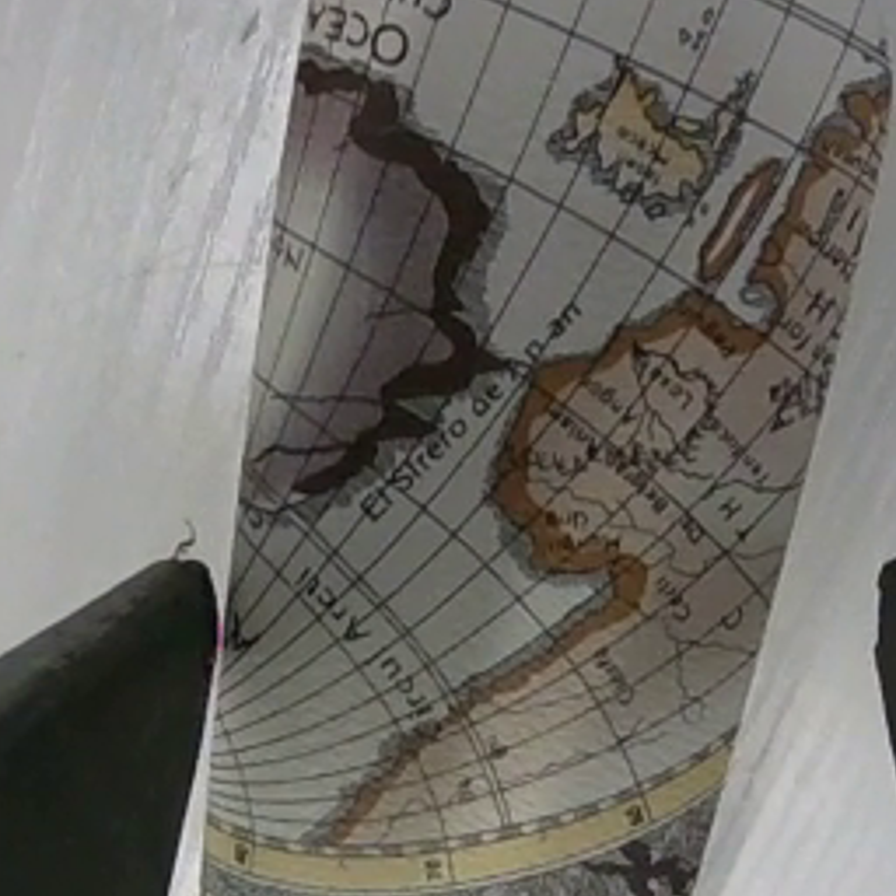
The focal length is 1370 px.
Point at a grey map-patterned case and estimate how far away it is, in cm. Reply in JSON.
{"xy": [586, 127], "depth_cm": 12.7}
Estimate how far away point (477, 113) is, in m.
0.127
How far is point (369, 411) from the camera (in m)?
0.136
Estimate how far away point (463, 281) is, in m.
0.131
